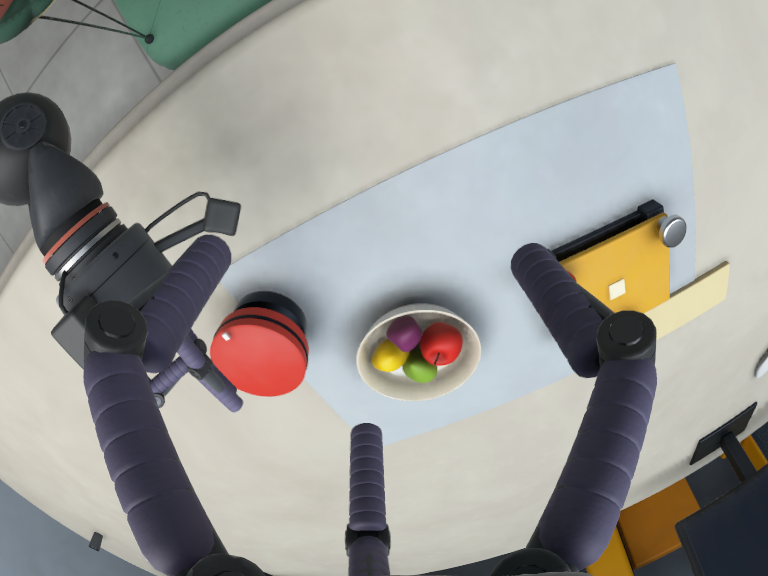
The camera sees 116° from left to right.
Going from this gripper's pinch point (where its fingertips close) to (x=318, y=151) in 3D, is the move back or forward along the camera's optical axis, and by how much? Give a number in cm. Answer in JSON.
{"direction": "forward", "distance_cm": 22.1}

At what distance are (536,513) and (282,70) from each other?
44.30 inches

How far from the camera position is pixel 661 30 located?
0.883 ft

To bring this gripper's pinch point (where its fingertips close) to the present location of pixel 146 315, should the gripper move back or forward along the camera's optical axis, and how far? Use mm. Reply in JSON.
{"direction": "back", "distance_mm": 59}

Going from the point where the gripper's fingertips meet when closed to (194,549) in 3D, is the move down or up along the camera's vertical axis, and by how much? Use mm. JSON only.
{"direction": "down", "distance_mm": 26}

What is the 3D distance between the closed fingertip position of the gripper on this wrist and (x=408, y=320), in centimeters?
30.3

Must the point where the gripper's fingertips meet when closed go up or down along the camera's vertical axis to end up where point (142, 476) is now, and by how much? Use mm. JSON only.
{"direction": "down", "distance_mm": 16}

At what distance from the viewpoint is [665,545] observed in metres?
1.623

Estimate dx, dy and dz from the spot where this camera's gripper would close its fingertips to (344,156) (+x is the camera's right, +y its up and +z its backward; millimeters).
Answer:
(-34, 143, -225)

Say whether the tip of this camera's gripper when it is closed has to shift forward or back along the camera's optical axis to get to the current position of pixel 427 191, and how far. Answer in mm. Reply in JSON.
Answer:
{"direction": "forward", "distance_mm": 245}

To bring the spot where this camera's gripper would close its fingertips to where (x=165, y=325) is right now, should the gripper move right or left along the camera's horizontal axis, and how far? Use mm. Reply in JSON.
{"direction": "left", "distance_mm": 42}

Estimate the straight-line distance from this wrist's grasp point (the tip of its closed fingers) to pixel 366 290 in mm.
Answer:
308

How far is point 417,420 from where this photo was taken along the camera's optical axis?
574mm

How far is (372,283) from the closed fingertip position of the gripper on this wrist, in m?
0.304

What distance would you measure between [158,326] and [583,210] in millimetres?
434

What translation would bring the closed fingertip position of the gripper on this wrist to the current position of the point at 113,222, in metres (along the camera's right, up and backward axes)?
(-0.170, 0.056, -0.070)

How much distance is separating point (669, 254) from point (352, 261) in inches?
15.66

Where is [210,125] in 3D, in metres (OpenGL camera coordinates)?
(-0.173, 0.162, -0.327)

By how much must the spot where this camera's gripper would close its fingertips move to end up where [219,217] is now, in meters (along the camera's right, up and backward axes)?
(-0.107, 0.062, -0.109)

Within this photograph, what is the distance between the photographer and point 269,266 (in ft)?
1.360
